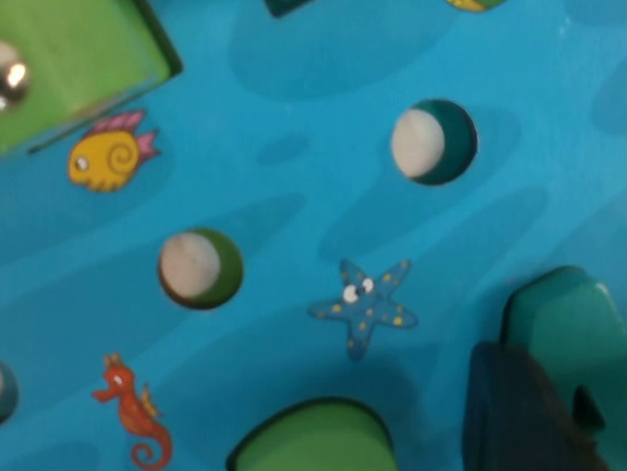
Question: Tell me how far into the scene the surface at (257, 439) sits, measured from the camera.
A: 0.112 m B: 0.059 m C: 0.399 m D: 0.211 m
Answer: A

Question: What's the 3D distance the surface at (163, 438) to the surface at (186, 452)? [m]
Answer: 0.004 m

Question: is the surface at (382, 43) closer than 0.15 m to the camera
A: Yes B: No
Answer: A

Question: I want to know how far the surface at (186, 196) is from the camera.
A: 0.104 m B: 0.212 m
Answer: A

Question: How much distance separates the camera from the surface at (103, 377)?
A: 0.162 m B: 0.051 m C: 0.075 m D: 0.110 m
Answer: D

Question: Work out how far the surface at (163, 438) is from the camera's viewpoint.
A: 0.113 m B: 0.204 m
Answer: A

